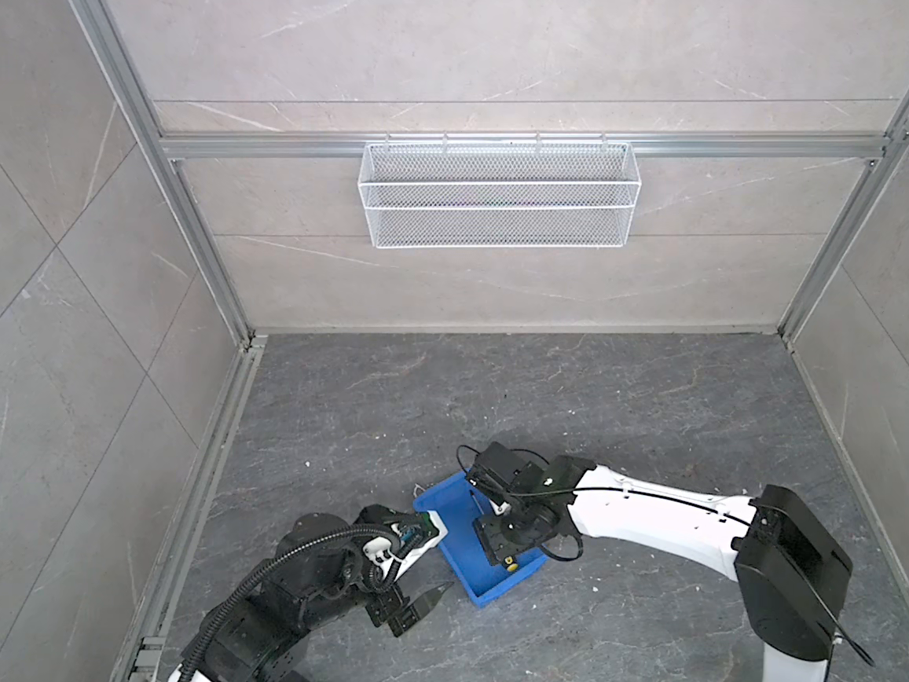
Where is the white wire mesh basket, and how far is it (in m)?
(573, 202), 0.959 m
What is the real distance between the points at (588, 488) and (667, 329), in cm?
74.8
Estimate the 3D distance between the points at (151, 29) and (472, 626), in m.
0.977
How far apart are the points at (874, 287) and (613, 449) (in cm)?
55.0
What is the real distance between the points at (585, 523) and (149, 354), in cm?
76.5
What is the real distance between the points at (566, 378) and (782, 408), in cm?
42.0
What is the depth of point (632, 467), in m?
1.026
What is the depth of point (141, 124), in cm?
88.7
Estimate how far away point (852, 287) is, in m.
1.081
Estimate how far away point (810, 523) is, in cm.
50.5
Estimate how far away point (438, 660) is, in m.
0.820
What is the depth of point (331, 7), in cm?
79.3
